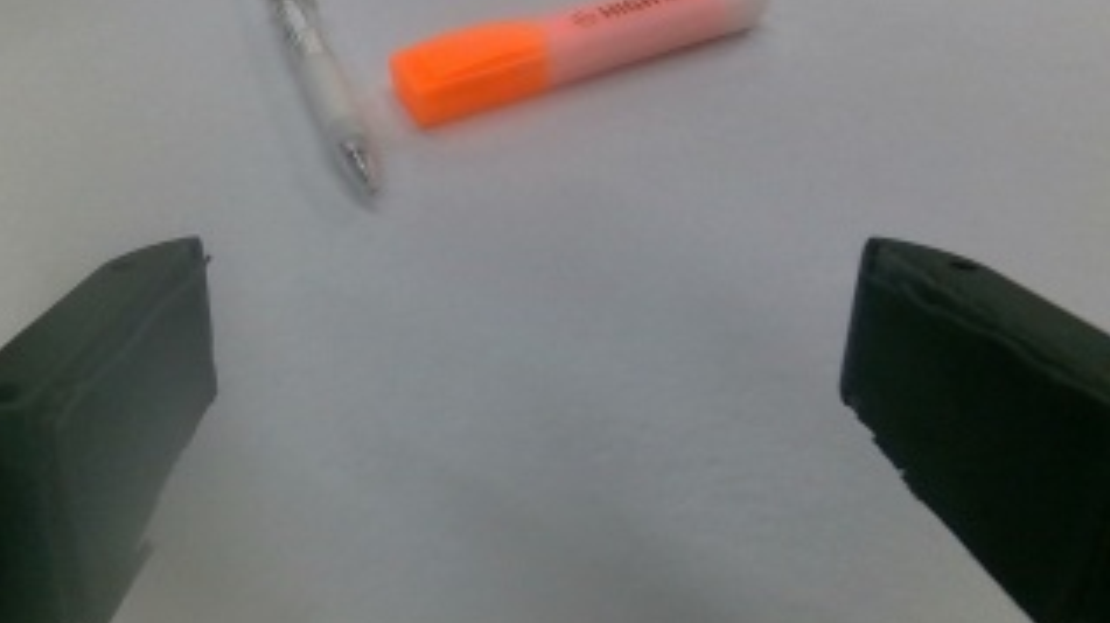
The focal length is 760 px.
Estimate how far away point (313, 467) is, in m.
0.142
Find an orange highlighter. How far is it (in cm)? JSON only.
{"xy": [488, 64], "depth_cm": 20.8}
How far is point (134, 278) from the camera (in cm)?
8.3
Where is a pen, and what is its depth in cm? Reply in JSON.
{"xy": [320, 75], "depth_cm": 21.2}
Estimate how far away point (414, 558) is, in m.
0.131
